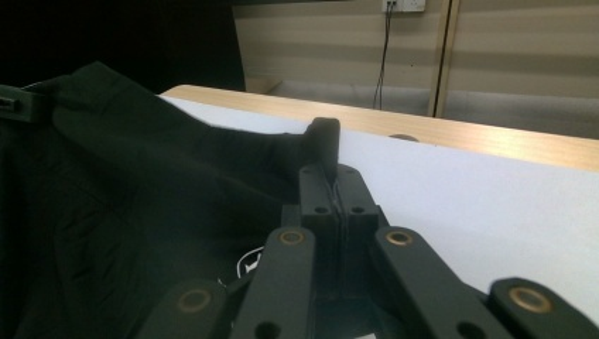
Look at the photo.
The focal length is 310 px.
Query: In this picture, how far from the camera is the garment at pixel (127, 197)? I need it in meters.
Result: approx. 0.203 meters
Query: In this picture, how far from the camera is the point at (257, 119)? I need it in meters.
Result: approx. 0.483 meters
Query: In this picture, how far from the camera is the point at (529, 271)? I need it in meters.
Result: approx. 0.229 meters
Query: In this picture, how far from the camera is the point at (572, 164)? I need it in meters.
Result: approx. 0.337 meters
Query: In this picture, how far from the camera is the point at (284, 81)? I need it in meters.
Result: approx. 1.740 meters
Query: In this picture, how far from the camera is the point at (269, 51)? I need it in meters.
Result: approx. 1.652 meters
